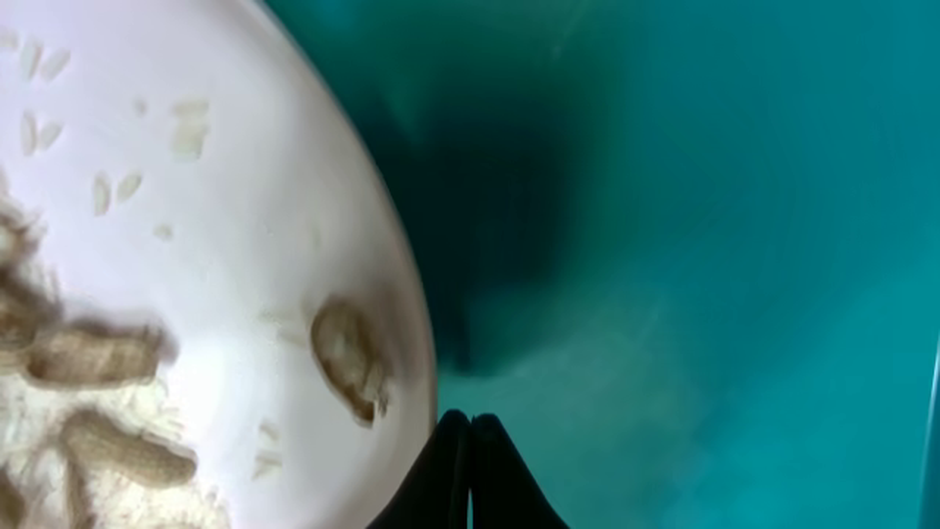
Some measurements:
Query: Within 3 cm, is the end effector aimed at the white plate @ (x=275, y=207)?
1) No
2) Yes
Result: 1)
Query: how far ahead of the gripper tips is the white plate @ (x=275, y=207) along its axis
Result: 1.5 cm
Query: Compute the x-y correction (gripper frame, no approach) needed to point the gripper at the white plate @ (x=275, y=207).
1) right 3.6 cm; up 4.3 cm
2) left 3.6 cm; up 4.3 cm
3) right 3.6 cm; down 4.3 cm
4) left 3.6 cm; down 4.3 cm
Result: 2)
